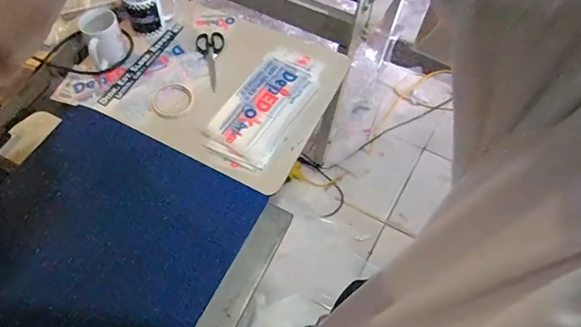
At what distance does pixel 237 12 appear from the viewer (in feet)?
4.282

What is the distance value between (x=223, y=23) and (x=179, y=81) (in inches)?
7.53

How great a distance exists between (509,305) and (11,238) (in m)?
0.752

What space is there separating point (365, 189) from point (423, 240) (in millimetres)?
1435

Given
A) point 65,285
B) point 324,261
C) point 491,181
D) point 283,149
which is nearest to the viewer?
point 491,181

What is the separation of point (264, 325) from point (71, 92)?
94.0 cm

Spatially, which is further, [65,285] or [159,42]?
[159,42]

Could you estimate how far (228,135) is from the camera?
0.822 m

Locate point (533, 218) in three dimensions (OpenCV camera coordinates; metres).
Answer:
(0.112, 0.026, 0.211)

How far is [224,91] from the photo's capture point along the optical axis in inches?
36.32

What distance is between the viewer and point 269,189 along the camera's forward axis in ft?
2.610

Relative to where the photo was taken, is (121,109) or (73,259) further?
(121,109)

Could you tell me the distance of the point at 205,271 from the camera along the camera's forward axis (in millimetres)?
712

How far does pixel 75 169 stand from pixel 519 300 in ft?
2.287

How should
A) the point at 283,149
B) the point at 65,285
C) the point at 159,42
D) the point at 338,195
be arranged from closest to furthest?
the point at 65,285
the point at 283,149
the point at 159,42
the point at 338,195

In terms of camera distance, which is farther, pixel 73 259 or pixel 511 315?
pixel 73 259

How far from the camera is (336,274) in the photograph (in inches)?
58.92

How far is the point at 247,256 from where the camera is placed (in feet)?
1.937

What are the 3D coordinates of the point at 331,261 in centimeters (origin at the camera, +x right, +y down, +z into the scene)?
(14.4, 35.4, 151.3)

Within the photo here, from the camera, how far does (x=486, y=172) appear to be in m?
0.240

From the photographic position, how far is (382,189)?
1.714 metres

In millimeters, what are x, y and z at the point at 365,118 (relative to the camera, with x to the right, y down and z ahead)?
(307, -190, 1832)

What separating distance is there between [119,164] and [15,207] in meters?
0.202
